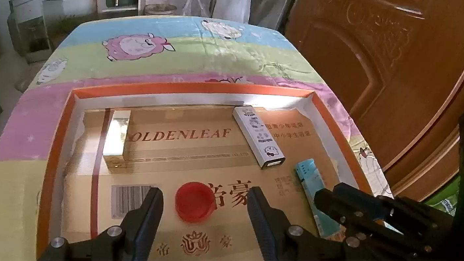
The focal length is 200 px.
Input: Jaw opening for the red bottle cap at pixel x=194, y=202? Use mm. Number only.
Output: 30
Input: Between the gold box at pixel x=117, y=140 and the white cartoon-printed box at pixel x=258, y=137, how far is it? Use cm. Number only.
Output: 13.2
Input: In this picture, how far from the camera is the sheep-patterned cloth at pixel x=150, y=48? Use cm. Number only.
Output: 30.5
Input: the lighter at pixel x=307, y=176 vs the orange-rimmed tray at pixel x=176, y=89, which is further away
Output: orange-rimmed tray
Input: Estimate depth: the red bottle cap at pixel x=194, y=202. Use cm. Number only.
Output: 14.4
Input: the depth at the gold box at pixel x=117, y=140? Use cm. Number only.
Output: 15.9
